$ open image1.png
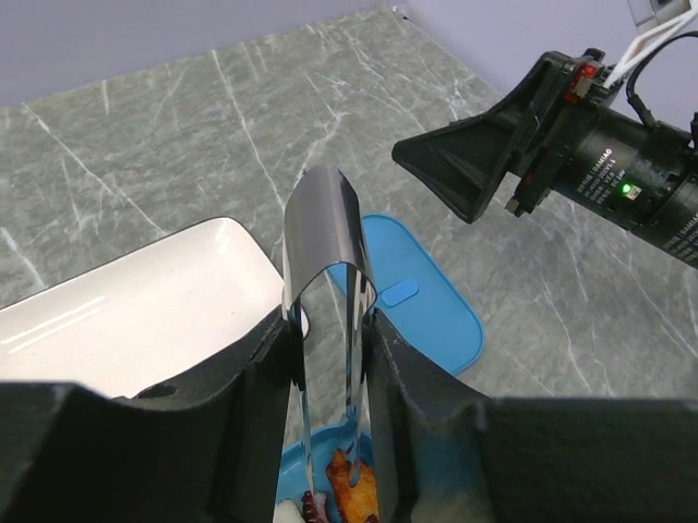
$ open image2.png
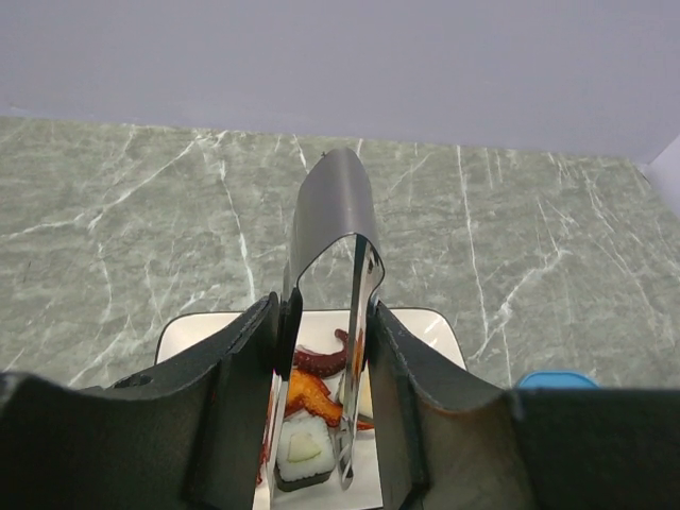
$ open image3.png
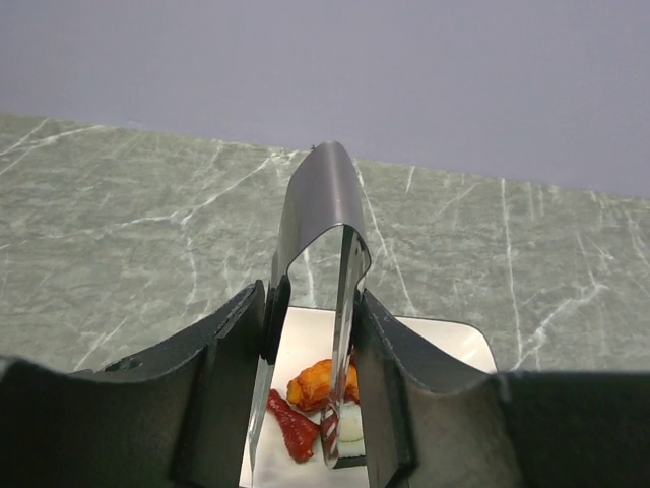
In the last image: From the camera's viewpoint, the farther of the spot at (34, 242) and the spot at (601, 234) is the spot at (601, 234).
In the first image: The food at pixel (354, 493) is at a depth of 30.8 cm.
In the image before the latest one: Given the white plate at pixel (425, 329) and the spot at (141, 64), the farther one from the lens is the spot at (141, 64).
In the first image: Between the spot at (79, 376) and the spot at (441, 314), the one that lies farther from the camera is the spot at (441, 314).
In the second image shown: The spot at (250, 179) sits 47.7 cm from the camera.
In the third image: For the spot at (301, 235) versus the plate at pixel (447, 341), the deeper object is the plate at pixel (447, 341).
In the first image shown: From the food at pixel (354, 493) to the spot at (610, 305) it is 34.5 cm.
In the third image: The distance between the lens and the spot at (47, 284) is 38.0 cm.
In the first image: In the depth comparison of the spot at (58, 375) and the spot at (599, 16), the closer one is the spot at (58, 375).
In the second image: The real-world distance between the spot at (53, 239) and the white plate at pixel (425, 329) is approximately 35.1 cm.
